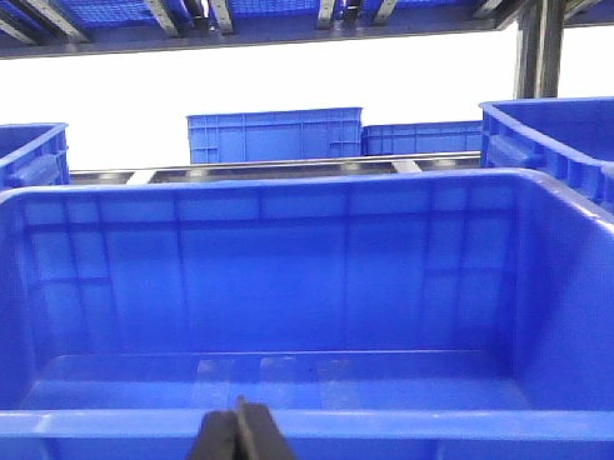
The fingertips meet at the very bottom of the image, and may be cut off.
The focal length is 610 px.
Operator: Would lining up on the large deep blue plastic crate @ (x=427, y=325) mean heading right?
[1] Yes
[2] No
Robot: [1] Yes
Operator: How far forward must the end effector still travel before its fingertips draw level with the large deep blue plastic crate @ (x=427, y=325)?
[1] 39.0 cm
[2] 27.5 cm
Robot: [1] 39.0 cm
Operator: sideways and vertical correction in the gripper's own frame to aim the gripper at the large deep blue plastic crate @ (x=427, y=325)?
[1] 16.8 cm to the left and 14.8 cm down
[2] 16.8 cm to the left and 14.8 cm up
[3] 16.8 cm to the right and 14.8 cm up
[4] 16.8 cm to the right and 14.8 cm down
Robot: [4] 16.8 cm to the right and 14.8 cm down
